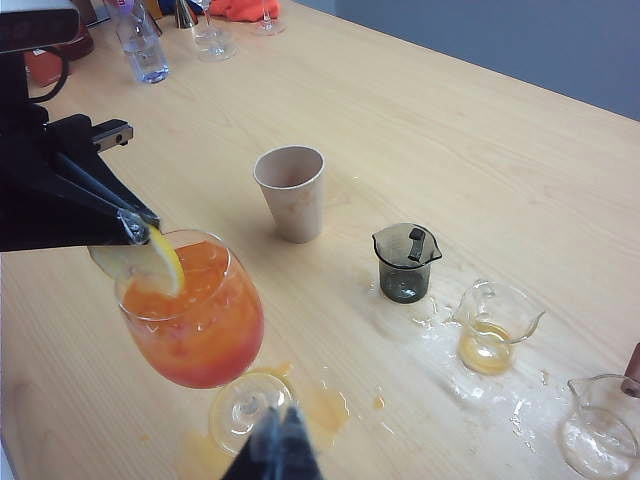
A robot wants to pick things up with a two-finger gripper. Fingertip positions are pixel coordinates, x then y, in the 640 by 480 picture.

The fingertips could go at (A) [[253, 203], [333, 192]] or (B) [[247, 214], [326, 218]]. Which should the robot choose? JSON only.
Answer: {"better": "A", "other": "slips"}

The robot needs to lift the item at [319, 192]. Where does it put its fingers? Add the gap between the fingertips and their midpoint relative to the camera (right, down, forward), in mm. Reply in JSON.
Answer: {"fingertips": [[252, 193], [333, 177]], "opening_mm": 90, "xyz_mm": [-36, -58, 497]}

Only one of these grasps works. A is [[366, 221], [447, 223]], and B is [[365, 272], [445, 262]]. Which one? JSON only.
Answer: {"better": "B", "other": "misses"}

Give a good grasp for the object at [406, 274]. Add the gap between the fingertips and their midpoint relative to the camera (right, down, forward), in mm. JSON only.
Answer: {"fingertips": [[362, 260], [449, 265]], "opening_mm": 85, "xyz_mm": [79, 24, 452]}

